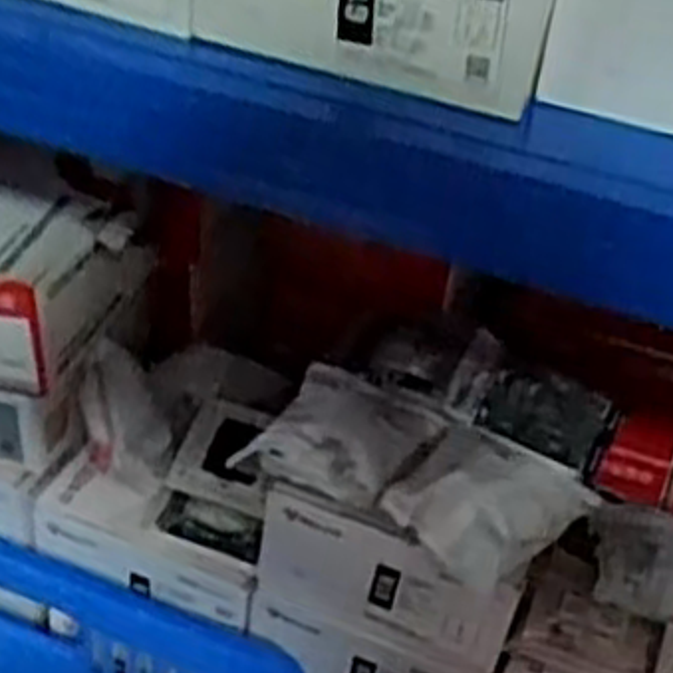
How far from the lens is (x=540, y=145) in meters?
0.626

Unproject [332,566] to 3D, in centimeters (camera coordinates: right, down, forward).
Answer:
(-0.3, 15.6, 88.1)

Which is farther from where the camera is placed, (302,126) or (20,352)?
(20,352)

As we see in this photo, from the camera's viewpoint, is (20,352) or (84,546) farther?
(84,546)

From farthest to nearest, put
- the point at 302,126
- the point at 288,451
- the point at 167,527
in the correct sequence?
the point at 167,527 > the point at 288,451 > the point at 302,126

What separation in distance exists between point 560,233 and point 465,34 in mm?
102

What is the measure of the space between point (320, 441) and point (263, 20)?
0.951 ft

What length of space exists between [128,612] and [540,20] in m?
0.488

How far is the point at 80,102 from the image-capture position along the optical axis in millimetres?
682

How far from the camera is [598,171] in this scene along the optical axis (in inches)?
24.16

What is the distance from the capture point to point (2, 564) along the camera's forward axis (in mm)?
896

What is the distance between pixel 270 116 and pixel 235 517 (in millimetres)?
389

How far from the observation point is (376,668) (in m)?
0.919

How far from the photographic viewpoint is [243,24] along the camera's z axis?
0.651 metres

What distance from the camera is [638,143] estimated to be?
63.9 cm

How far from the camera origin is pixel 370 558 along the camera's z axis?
862 millimetres

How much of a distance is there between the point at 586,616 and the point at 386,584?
14.2 cm

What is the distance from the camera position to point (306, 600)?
90.9 centimetres

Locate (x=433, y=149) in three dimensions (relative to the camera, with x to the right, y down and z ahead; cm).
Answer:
(4.5, -8.6, 61.9)

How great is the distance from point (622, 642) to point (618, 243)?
1.246ft

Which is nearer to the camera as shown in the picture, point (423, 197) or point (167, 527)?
point (423, 197)

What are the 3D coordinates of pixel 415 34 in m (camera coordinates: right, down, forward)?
(0.037, -0.141, 0.630)

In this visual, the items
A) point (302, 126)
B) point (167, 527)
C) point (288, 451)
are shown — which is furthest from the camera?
point (167, 527)
